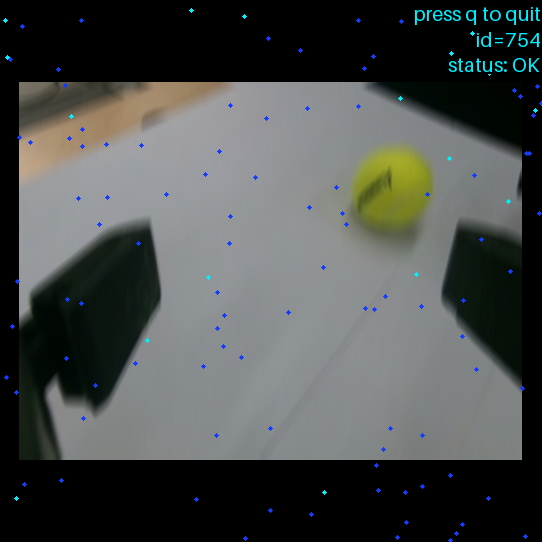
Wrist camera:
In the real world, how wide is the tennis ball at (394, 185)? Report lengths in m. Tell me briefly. Best guess: 0.063 meters.
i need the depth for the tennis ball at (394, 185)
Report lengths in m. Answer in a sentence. I'd say 0.264 meters.
